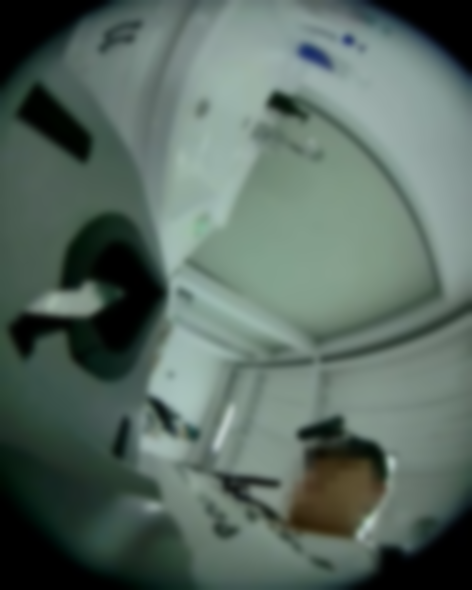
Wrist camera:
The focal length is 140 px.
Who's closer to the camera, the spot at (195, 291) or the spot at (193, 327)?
The spot at (195, 291)
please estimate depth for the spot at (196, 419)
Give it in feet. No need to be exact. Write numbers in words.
Ten feet
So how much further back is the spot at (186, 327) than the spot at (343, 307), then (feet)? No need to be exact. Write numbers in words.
Six feet
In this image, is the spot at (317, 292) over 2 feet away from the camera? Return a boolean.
True
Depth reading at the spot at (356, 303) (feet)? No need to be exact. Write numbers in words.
Three feet
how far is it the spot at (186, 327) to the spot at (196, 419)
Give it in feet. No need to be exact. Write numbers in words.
Nine feet
